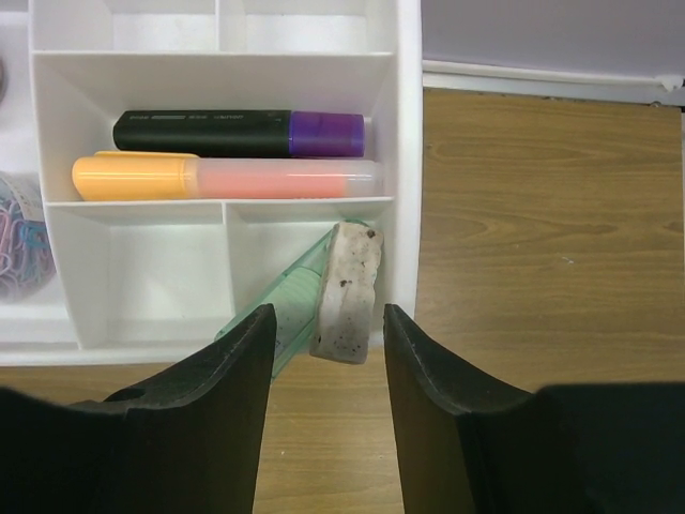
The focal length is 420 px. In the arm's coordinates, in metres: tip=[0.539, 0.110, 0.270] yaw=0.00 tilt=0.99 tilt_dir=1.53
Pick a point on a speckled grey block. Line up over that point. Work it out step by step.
Speckled grey block: at (348, 295)
Where the gripper would land: (328, 314)
Offset right in the picture ≈ 0.008 m
Offset up in the picture ≈ 0.007 m
Picture right, in the arm's axes = (cos(yaw), sin(yaw)) = (cos(0.00), sin(0.00)) = (1.000, 0.000)
Picture up, in the arm's axes = (-sin(yaw), cos(yaw)) = (0.000, 1.000)
Move = offset right * picture right + offset up * picture up = 0.008 * (1.000, 0.000) + 0.007 * (0.000, 1.000) = (0.008, 0.007) m
New position = tip + move = (0.539, 0.110) + (0.008, 0.007) = (0.547, 0.117) m
Length of the move = sqrt(0.008^2 + 0.007^2) = 0.011 m
Lined up already (within 0.02 m)? 0.011 < 0.02, so yes
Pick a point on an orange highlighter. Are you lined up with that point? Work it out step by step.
Orange highlighter: at (108, 176)
Where the gripper would land: (328, 314)
Offset right in the picture ≈ -0.079 m
Offset up in the picture ≈ 0.050 m
Picture right, in the arm's axes = (cos(yaw), sin(yaw)) = (cos(0.00), sin(0.00)) = (1.000, 0.000)
Picture up, in the arm's axes = (-sin(yaw), cos(yaw)) = (0.000, 1.000)
Move = offset right * picture right + offset up * picture up = -0.079 * (1.000, 0.000) + 0.050 * (0.000, 1.000) = (-0.079, 0.050) m
New position = tip + move = (0.539, 0.110) + (-0.079, 0.050) = (0.460, 0.160) m
Length of the move = sqrt((-0.079)^2 + 0.050^2) = 0.093 m
Lined up (within 0.02 m)? 0.093 >= 0.02, so no
